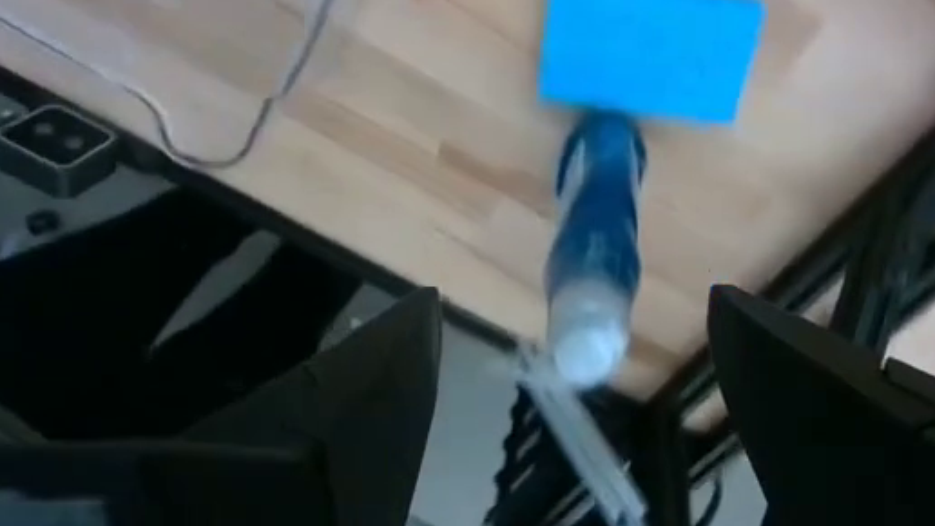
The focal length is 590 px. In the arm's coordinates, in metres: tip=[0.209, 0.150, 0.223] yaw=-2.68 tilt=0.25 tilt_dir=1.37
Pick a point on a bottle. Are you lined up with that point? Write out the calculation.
Bottle: pixel (595, 260)
Where the gripper would land: (626, 23)
Gap right in the picture: about -0.003 m
Gap up in the picture: about -0.060 m
Picture right, in the arm's axes = (cos(yaw), sin(yaw)) = (cos(-2.68), sin(-2.68)) = (-0.895, -0.445)
Picture up, in the arm's axes = (-sin(yaw), cos(yaw)) = (0.445, -0.895)
Move = gap right * picture right + gap up * picture up = -0.003 * (-0.895, -0.445) + (-0.060) * (0.445, -0.895) = (-0.024, 0.055) m
Goal = tip + move = (0.209, 0.150) + (-0.024, 0.055) = (0.185, 0.205) m
Length of the move = sqrt((-0.024)^2 + 0.055^2) = 0.060 m
Lined up (within 0.02 m)? 0.060 >= 0.02, so no
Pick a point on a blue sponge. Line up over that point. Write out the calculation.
Blue sponge: pixel (647, 49)
Where the gripper would land: (626, 23)
Gap right in the picture: about 0.012 m
Gap up in the picture: about -0.012 m
Picture right, in the arm's axes = (cos(yaw), sin(yaw)) = (cos(-2.68), sin(-2.68)) = (-0.895, -0.445)
Picture up, in the arm's axes = (-sin(yaw), cos(yaw)) = (0.445, -0.895)
Move = gap right * picture right + gap up * picture up = 0.012 * (-0.895, -0.445) + (-0.012) * (0.445, -0.895) = (-0.016, 0.005) m
Goal = tip + move = (0.209, 0.150) + (-0.016, 0.005) = (0.193, 0.155) m
Length of the move = sqrt((-0.016)^2 + 0.005^2) = 0.017 m
Lined up already (within 0.02 m)? 0.017 < 0.02, so yes
